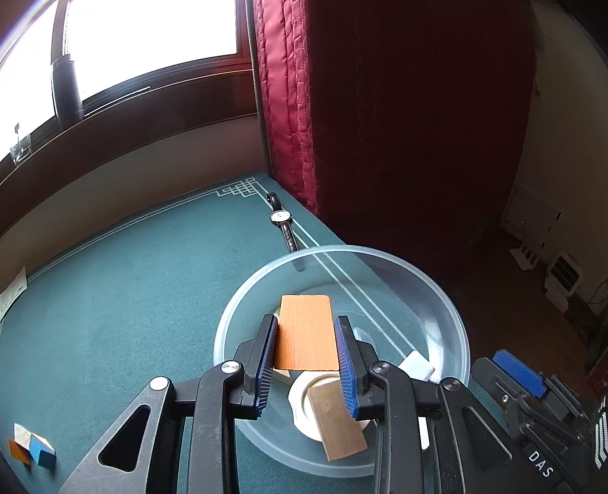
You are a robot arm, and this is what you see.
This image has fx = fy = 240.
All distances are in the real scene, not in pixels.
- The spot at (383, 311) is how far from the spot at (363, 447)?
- 14.9 cm
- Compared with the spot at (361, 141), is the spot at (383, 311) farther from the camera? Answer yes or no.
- no
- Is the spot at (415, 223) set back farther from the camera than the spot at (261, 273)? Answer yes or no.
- yes
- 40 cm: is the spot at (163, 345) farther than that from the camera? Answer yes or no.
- no
